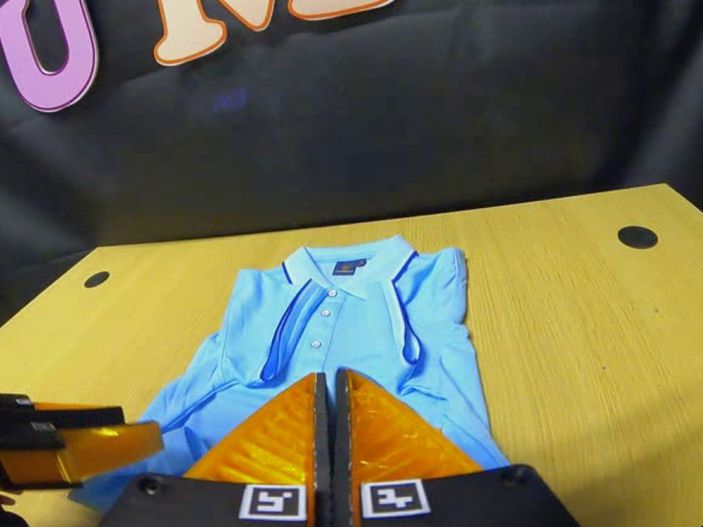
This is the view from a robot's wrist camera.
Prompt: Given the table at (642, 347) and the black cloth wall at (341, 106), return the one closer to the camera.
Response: table

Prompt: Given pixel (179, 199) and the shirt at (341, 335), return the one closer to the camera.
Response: shirt at (341, 335)

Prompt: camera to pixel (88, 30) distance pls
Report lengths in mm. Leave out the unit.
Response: 361

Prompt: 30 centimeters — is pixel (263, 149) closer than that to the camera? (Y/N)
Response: N

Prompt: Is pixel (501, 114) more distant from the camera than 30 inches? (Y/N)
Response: N

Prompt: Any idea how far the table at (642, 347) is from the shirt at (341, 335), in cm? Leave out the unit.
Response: 29.2

